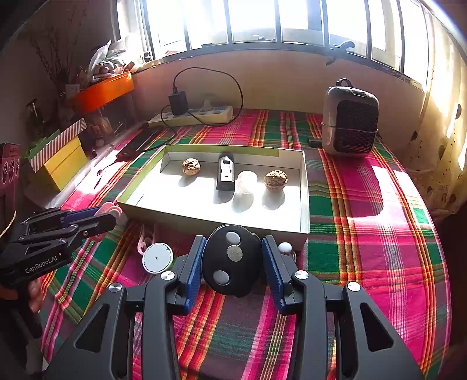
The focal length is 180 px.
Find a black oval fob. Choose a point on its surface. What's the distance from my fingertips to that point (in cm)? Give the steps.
Where the fingertips would meet: pixel (233, 245), depth ≈ 12.9 cm
Black oval fob: pixel (232, 256), depth ≈ 10.3 cm
Ahead = object depth - fingertip depth = 10.3 - 12.9 = -2.6 cm
Right of the fingertips ≈ -0.1 cm
Down from the fingertips ≈ 0.0 cm
Total distance = √(ahead² + right² + down²) = √((-2.6)² + (-0.1)² + 0.0²) = 2.6 cm
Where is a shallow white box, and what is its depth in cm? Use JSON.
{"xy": [164, 195], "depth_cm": 26.3}
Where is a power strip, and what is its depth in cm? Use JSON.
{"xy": [218, 115], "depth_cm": 43.5}
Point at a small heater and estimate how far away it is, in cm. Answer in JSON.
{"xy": [350, 111], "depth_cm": 22.9}
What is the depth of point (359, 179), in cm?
25.2
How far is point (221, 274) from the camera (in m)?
0.099
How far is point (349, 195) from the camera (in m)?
0.227
